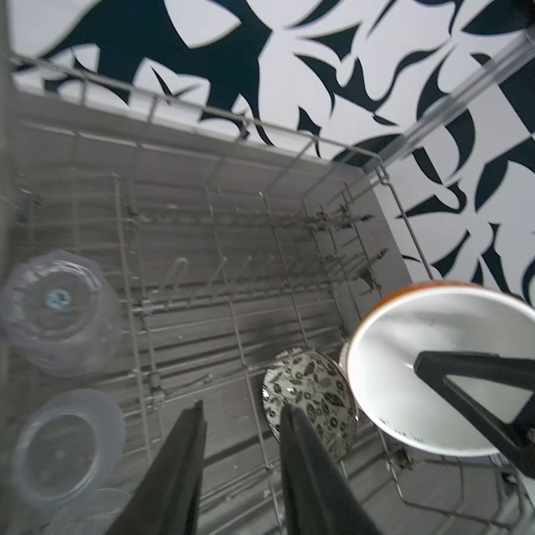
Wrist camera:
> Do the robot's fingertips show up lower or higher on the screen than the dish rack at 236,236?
lower
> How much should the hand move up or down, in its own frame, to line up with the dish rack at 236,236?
10.3 cm down
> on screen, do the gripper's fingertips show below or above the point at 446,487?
above
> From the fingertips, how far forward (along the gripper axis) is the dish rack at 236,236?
38.5 cm
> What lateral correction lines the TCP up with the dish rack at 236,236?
0.1 cm left
